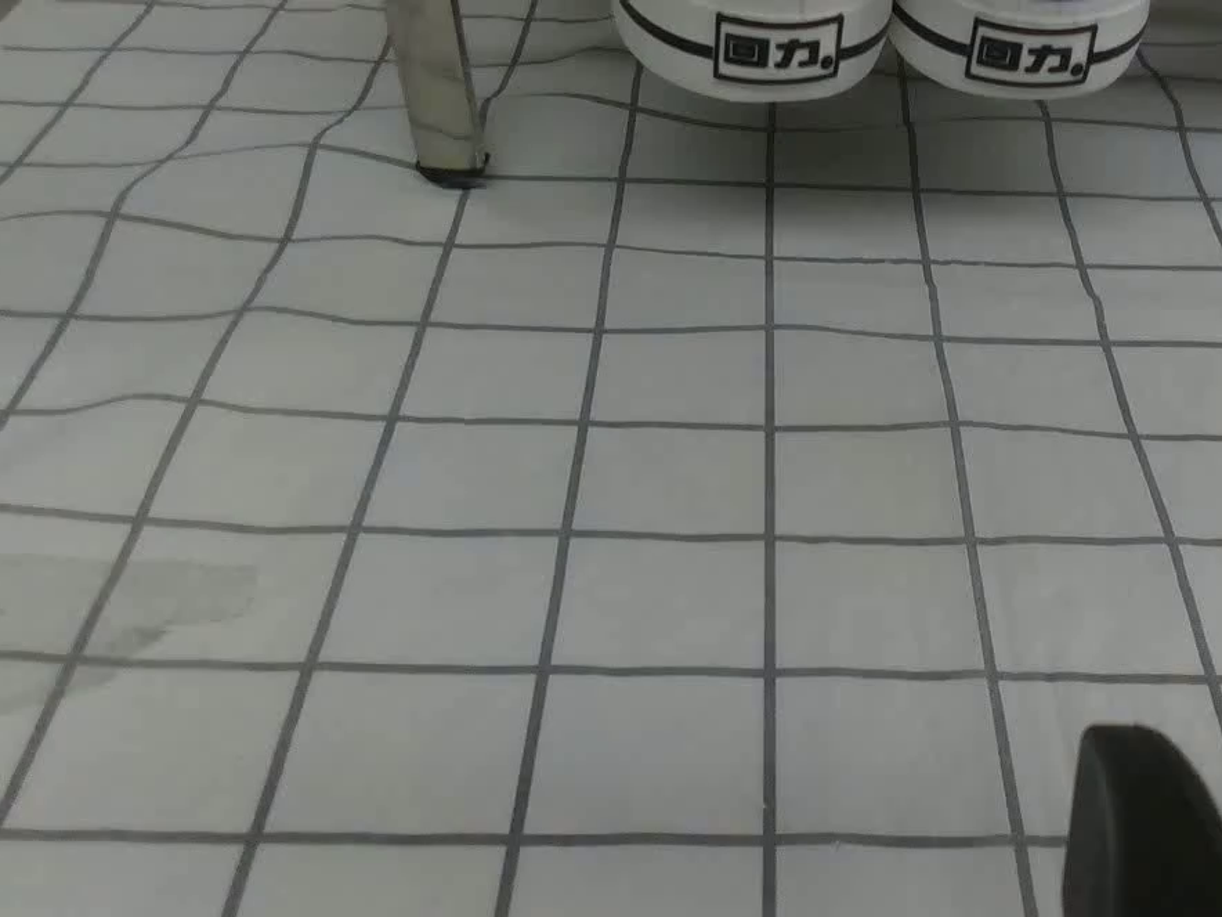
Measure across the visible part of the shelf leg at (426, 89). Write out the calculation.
Actual size: about 2.0 cm
Endpoints: (403, 94), (469, 81)
Size in the image = sqrt((469 - 403)^2 + (94 - 81)^2) = 67 px
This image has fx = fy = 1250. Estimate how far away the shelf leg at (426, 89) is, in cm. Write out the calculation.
Depth = focal length * actual size / size in the image = 1250 * 2.0 / 67 = 37.3 cm
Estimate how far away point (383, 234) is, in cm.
37.4
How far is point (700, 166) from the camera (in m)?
0.410
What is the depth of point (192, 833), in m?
0.232
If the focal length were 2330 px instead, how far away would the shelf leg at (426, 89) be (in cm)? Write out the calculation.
Depth = focal length * actual size / size in the image = 2330 * 2.0 / 67 = 69.6 cm
